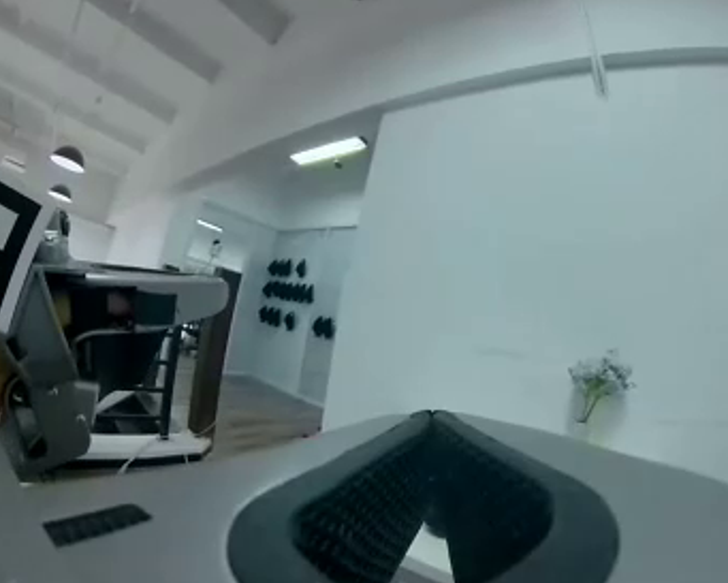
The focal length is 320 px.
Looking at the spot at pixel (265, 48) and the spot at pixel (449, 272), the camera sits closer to the spot at pixel (449, 272).
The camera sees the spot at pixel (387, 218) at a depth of 1.36 m.
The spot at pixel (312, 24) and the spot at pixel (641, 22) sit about 2.64 m from each other.
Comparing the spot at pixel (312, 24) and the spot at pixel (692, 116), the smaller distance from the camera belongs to the spot at pixel (692, 116).
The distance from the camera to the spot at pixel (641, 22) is 0.69 m.
